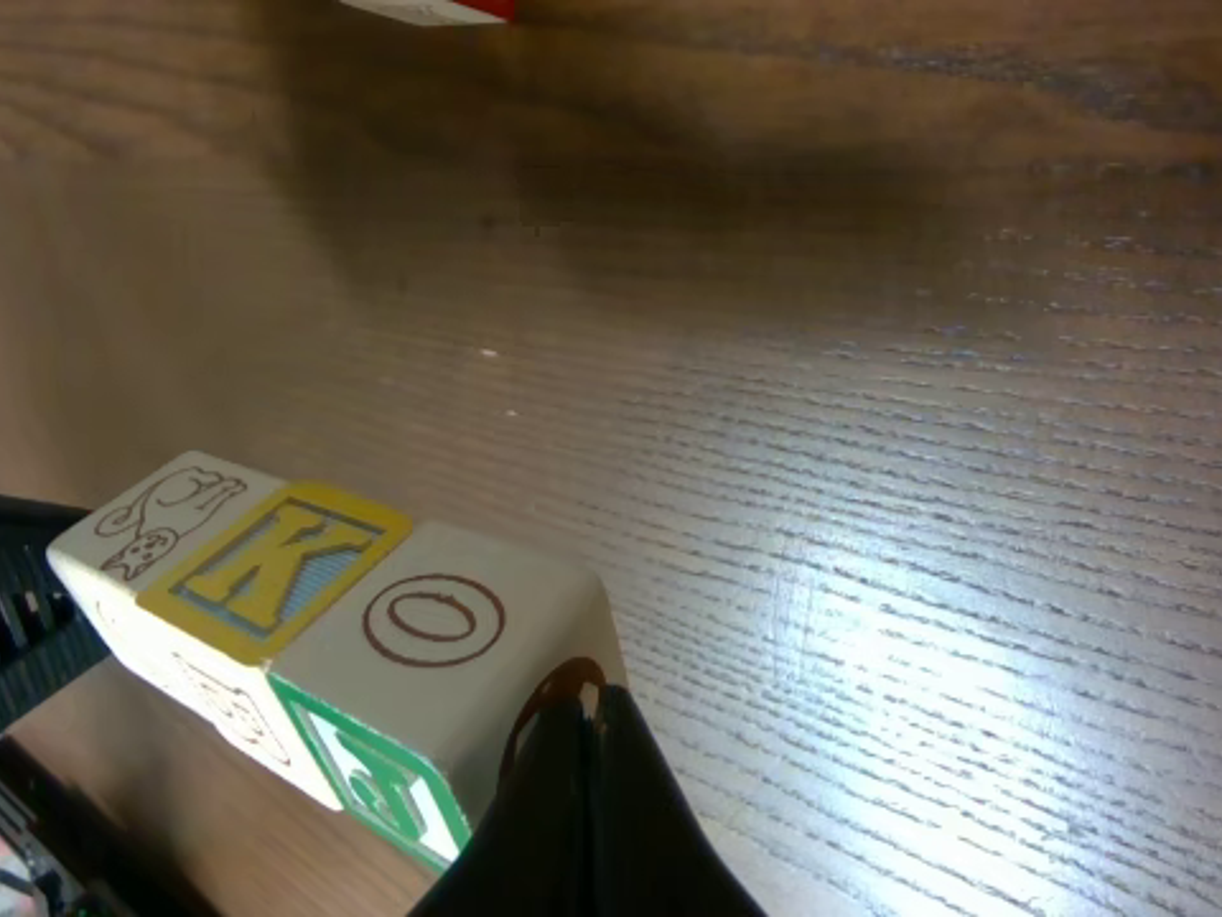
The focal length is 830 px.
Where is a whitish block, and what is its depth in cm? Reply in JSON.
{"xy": [408, 676], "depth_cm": 9.4}
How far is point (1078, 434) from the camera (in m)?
0.148
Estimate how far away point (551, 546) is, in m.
0.229
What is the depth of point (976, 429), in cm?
15.8
